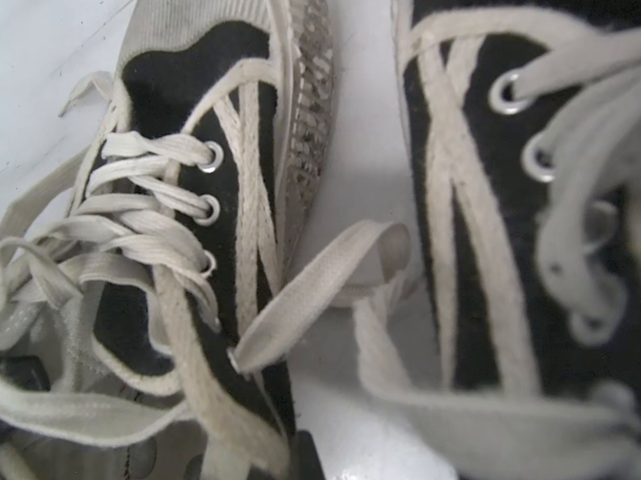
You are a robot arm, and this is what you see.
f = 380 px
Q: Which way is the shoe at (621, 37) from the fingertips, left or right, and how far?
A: About 6 centimeters to the right, I think.
